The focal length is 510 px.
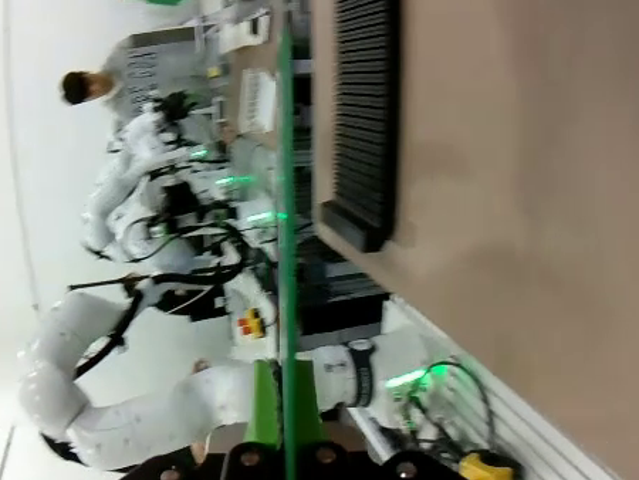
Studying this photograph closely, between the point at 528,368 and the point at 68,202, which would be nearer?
the point at 528,368

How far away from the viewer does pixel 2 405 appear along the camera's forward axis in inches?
146.13

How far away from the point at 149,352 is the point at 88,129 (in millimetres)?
2224

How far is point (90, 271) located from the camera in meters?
4.99

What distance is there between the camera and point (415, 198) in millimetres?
636

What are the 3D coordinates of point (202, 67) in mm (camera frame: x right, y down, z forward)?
(-626, -949, 2636)

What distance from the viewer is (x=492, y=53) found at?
455mm

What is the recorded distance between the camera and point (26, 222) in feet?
14.85

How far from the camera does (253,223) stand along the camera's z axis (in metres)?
1.93

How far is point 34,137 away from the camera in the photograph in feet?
14.10

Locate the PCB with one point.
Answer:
(283, 254)

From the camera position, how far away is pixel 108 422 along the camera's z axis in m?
0.75

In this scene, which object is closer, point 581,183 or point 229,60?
point 581,183

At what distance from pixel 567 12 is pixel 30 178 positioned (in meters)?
5.07

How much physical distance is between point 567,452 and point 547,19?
1.713ft

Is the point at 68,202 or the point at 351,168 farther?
the point at 68,202

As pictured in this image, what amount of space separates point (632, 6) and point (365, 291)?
2162 mm

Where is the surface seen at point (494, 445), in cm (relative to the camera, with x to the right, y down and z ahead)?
(28.2, 31.9, 73.0)
